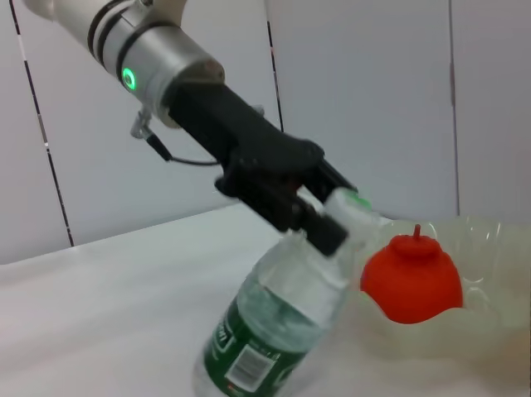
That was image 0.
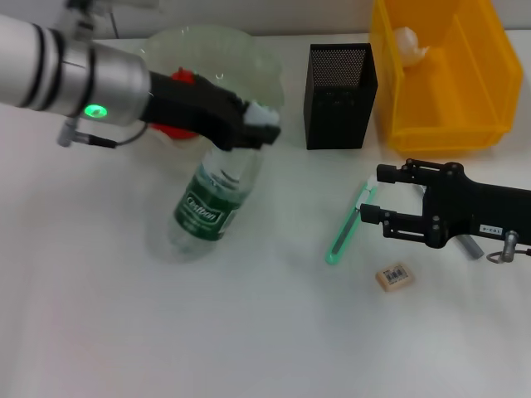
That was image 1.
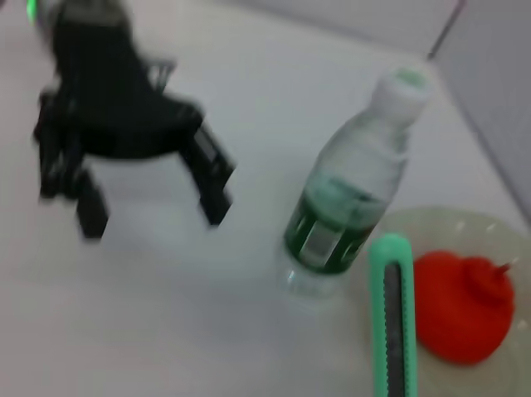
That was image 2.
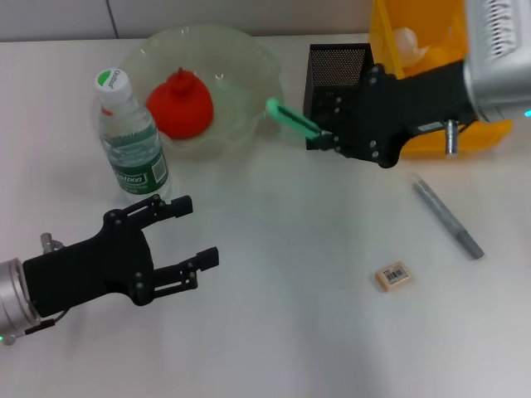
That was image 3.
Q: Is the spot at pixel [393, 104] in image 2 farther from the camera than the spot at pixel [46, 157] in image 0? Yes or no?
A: No.
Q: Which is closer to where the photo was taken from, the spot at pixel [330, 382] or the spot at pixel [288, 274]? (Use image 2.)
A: The spot at pixel [330, 382].
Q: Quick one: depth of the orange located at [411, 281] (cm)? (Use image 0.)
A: 43.7cm.
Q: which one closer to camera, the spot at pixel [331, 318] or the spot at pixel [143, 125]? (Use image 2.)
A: The spot at pixel [143, 125].
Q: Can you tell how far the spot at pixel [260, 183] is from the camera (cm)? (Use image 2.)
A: 50.1cm.
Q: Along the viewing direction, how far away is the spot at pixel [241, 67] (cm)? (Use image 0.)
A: 91.4cm.
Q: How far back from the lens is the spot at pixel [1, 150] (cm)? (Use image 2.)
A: 43.2cm.
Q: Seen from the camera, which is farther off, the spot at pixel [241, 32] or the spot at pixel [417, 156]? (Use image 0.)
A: The spot at pixel [241, 32].
